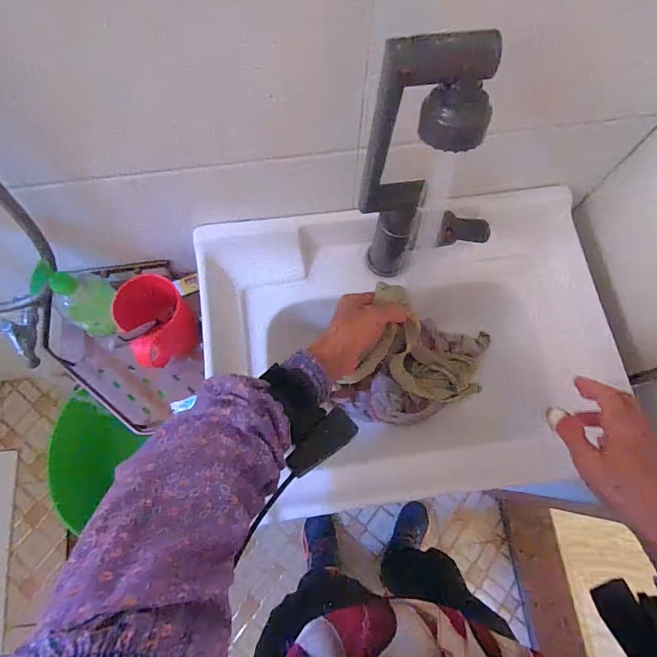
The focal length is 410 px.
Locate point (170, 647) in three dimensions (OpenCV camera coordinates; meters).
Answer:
(-0.074, 0.150, 0.195)

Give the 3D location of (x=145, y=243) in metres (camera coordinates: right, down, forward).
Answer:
(-0.274, -0.127, 0.622)

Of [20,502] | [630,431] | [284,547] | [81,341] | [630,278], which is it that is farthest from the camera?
[284,547]

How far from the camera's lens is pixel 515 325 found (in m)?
0.585

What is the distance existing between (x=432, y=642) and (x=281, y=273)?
1.408 feet

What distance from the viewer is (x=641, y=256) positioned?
51.8 centimetres

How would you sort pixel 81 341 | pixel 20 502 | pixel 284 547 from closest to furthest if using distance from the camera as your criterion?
pixel 81 341
pixel 20 502
pixel 284 547

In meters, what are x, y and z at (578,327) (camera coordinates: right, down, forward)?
(0.323, -0.001, 0.536)

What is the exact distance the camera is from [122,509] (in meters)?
0.249

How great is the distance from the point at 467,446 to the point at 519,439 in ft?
0.227

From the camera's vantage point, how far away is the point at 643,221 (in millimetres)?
510

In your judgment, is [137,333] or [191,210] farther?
[191,210]

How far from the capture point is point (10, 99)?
373 mm

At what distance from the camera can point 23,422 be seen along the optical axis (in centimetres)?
99.2

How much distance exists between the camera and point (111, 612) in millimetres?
190

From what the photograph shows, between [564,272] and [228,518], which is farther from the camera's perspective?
[564,272]

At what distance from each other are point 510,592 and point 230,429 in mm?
1129

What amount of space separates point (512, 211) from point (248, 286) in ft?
1.266

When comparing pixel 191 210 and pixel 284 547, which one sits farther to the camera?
pixel 284 547

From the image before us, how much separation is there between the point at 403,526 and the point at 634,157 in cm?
95.0

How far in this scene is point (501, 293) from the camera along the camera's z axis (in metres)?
0.593

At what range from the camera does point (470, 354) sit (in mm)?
606

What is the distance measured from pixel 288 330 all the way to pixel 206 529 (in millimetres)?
338
